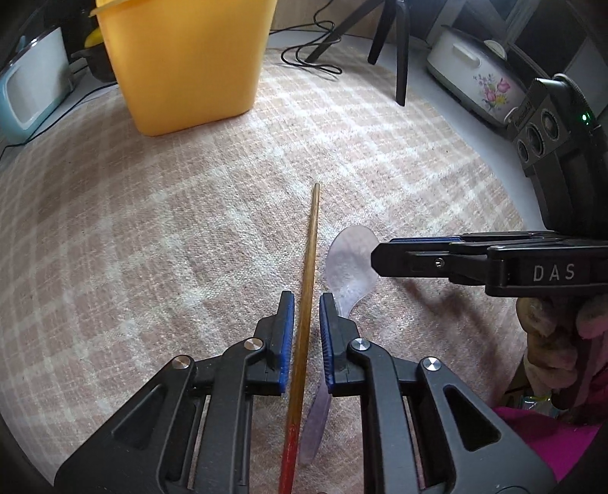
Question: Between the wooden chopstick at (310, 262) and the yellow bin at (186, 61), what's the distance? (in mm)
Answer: 165 mm

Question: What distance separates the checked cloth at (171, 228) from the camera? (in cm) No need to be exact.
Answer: 14 cm

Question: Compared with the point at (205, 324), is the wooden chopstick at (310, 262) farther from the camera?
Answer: yes

